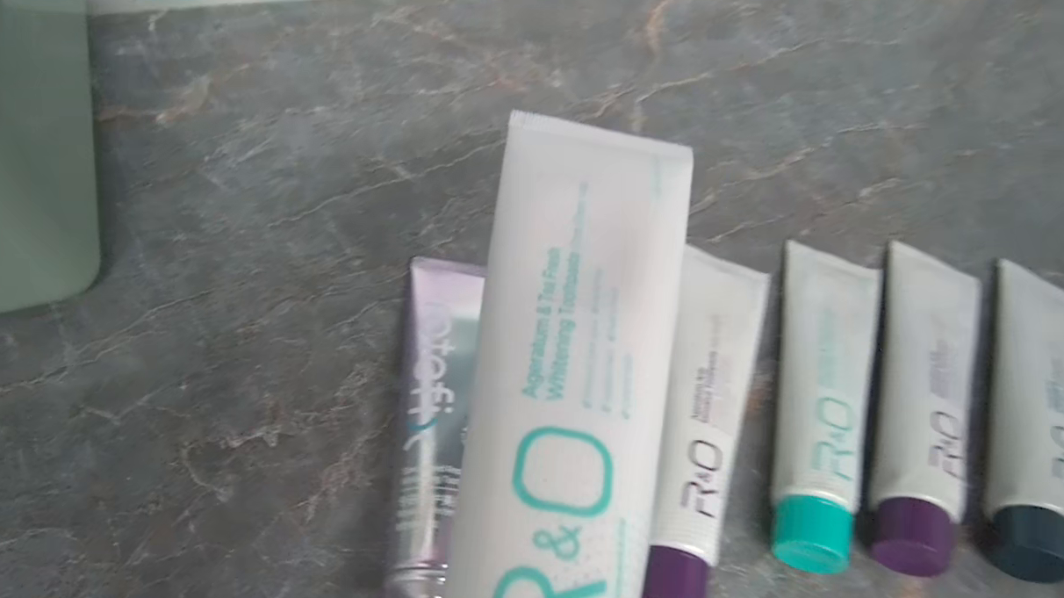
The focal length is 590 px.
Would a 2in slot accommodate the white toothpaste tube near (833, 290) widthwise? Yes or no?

Yes.

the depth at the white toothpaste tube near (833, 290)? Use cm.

Approximately 29.1cm.

